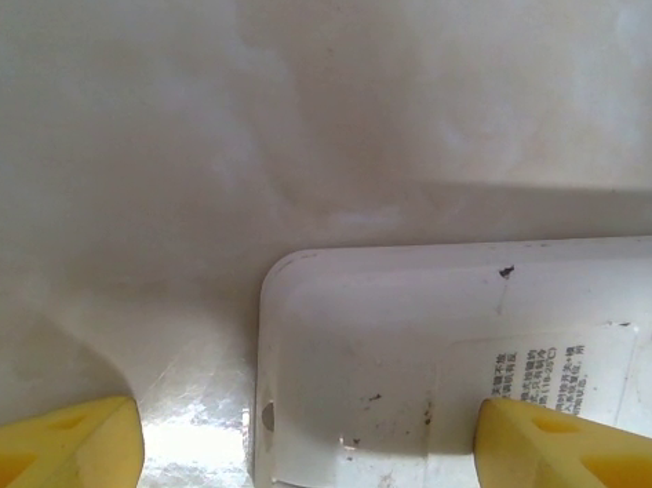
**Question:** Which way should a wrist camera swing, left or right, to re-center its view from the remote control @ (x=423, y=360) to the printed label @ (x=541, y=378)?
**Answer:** right

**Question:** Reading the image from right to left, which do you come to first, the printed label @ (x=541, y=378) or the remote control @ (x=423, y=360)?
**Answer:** the printed label

